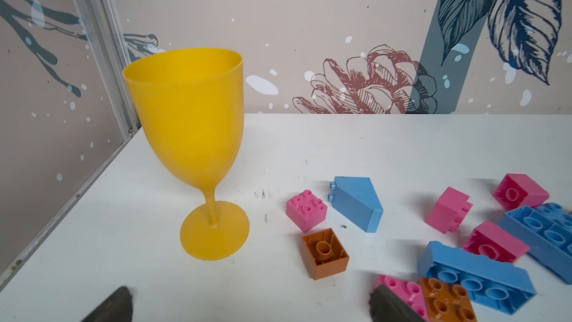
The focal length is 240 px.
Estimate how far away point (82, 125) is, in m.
0.405
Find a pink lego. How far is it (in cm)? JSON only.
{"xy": [306, 209], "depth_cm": 25.7}
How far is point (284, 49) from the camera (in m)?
0.438
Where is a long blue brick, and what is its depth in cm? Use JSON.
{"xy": [498, 284], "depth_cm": 18.6}
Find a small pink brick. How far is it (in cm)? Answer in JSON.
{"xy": [452, 207], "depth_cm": 23.8}
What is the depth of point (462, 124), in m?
0.420
